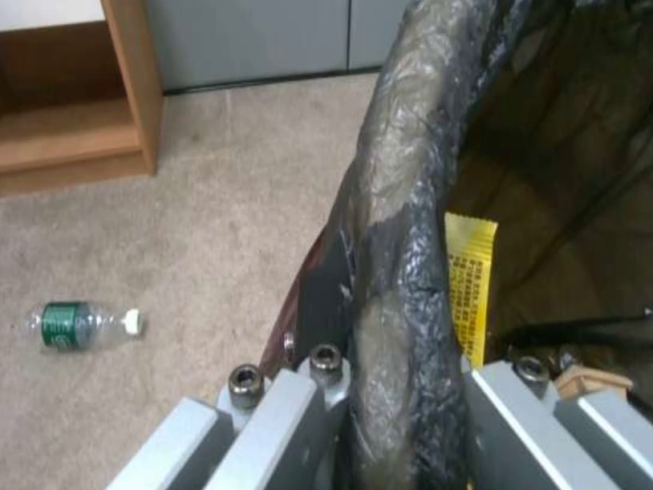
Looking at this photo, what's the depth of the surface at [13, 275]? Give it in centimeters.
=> 71.3 centimeters
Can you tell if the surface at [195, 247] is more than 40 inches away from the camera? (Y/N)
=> N
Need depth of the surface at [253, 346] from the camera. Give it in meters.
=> 0.622 meters
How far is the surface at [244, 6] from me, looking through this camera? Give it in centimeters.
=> 104.2 centimeters
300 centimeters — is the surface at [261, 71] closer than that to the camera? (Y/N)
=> Y
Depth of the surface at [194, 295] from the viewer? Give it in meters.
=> 0.690 meters
